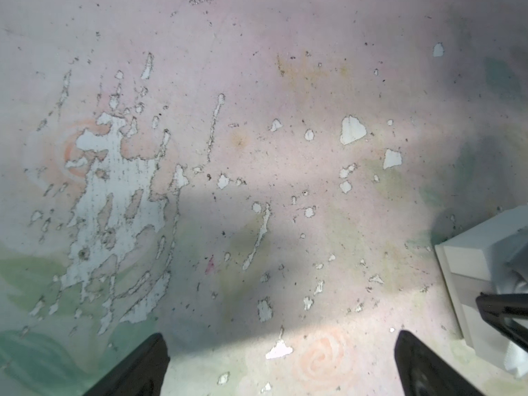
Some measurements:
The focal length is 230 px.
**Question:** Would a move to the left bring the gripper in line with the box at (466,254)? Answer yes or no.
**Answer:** No.

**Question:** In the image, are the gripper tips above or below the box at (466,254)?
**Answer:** Below.

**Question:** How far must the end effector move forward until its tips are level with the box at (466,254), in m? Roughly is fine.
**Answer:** 0.05 m.

